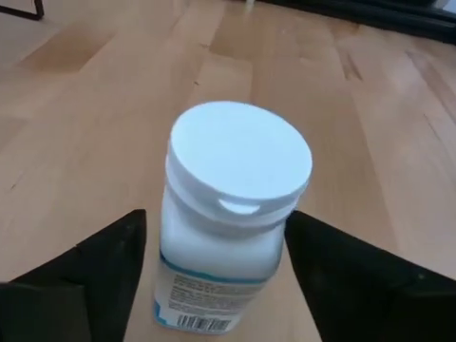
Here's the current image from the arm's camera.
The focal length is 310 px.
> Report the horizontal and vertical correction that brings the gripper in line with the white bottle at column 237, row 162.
0.3 centimeters to the right and 3.0 centimeters up to line up with the white bottle at column 237, row 162.
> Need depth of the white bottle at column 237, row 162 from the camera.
It's roughly 8.1 centimeters from the lens.
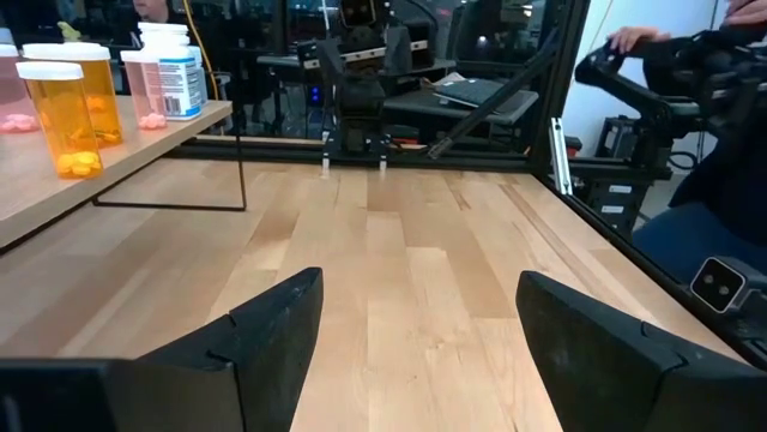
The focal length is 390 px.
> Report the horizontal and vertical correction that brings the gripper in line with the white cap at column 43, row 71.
20.1 centimeters to the left and 6.0 centimeters up to line up with the white cap at column 43, row 71.
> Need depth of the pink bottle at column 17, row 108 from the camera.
It's roughly 30.9 centimeters from the lens.
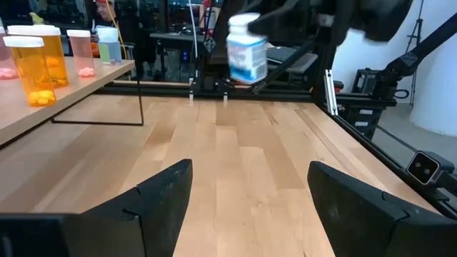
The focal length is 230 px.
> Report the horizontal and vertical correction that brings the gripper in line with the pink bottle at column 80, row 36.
23.2 centimeters to the left and 7.1 centimeters up to line up with the pink bottle at column 80, row 36.
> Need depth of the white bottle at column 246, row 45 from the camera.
It's roughly 28.7 centimeters from the lens.
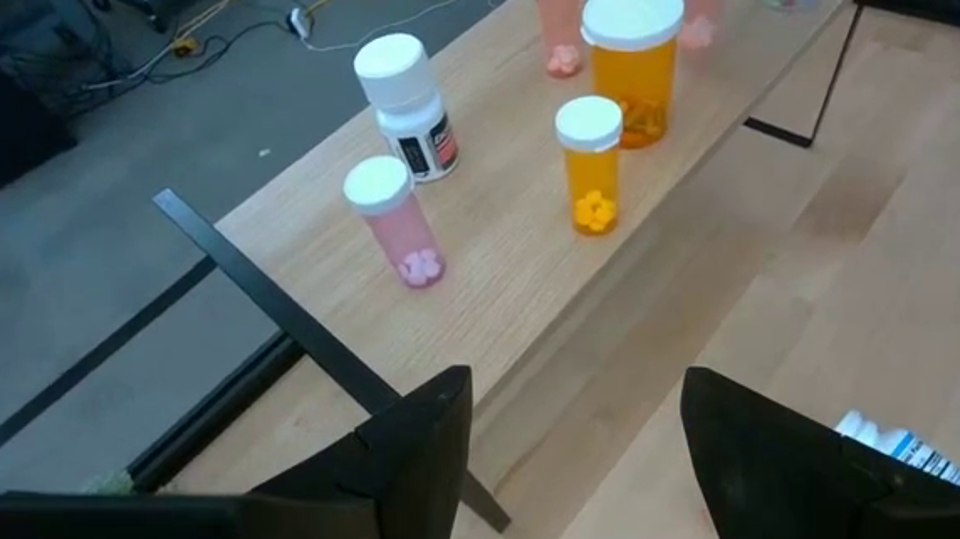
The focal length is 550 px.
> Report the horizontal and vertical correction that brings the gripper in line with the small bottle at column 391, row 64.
7.1 centimeters to the left and 7.4 centimeters up to line up with the small bottle at column 391, row 64.
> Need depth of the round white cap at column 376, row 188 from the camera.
It's roughly 21.9 centimeters from the lens.
